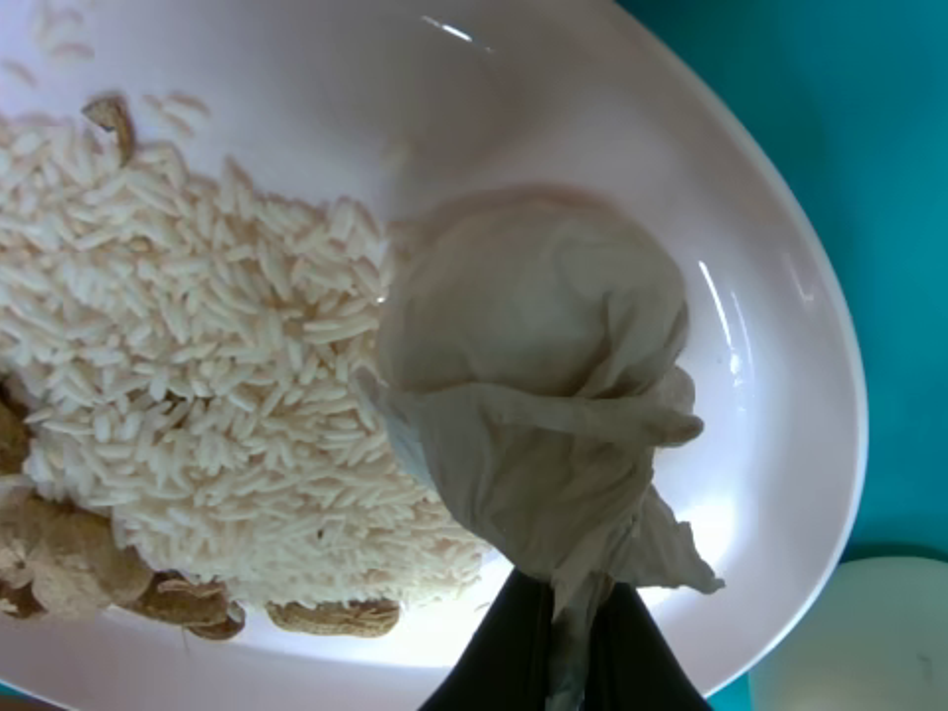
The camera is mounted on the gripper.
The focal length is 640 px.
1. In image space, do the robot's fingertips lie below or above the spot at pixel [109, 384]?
below
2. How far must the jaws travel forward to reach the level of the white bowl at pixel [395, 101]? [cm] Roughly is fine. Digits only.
2
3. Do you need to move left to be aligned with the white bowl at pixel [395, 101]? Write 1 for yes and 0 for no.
1
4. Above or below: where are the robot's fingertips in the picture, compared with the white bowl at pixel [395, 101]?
below
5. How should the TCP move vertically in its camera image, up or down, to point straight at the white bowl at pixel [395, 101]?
up
